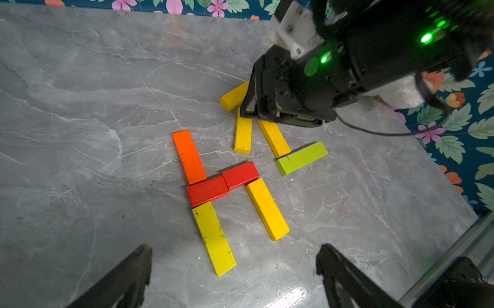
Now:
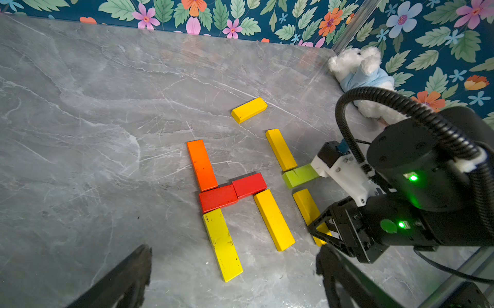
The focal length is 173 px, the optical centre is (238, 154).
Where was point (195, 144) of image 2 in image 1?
[181, 135]
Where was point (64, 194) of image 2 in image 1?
[39, 197]
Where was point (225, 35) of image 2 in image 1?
[211, 13]
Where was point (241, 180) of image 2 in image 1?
[232, 170]
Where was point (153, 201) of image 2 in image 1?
[138, 198]
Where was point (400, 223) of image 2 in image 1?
moved
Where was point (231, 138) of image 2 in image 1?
[220, 126]
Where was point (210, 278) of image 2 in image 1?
[202, 274]
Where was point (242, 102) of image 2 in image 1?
[231, 87]
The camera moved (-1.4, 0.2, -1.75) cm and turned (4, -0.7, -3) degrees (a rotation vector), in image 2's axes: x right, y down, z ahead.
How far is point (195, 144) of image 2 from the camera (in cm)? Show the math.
Match in image 1: (181, 135)
Lens distortion: small
Corrected for the turn = (181, 135) rotated by (-4, 0.7, 3) degrees = (184, 144)
Disparity in x = 184 - 195 = -11 px
Pixels from centre = 184 - 238 = -54 px
Depth = (focal length × move right - pixels from centre × move ahead) / disparity = (173 × (-1.4) - (-54) × (-1.75)) / (-11) = (-242.2 - 94.5) / (-11) = -336.7 / (-11) = 30.6 cm
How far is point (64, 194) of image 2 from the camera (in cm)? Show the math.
Match in image 1: (39, 197)
Lens distortion: small
Corrected for the turn = (39, 197) rotated by (-4, 0.7, 3) degrees = (38, 199)
Disparity in x = 38 - 64 = -26 px
Pixels from centre = 38 - 238 = -200 px
Depth = (focal length × move right - pixels from centre × move ahead) / disparity = (173 × (-1.4) - (-200) × (-1.75)) / (-26) = (-242.2 - 350) / (-26) = -592.2 / (-26) = 22.8 cm
